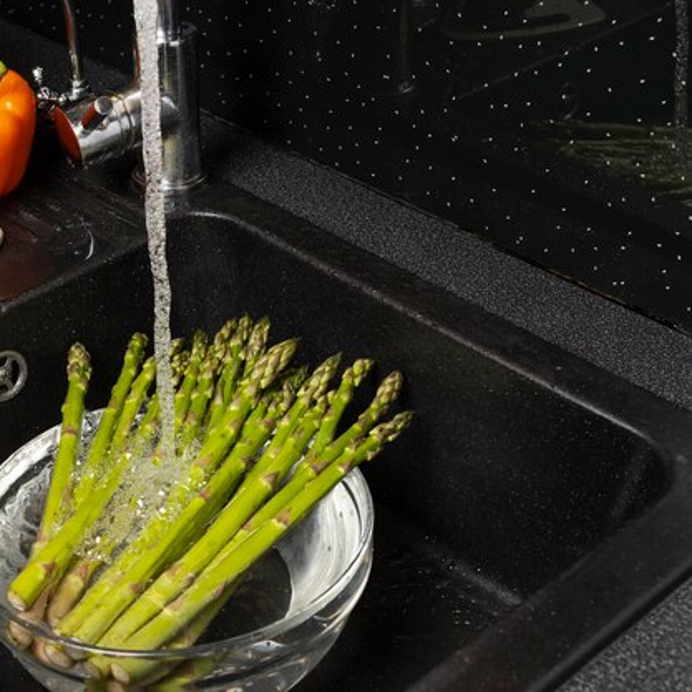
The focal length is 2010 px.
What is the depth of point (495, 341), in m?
1.09
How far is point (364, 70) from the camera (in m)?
1.21
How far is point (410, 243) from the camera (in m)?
1.19
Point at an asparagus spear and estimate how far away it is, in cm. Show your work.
Position in the image: (251, 551)
Edges: (115, 674), (410, 412)
Span in pixels = √((410 − 115)² + (674 − 412)²) = 395 px
True span ≈ 19.8 cm
Depth = focal length × true span / span in pixels = 2010 × 19.8 / 395 = 100.8 cm
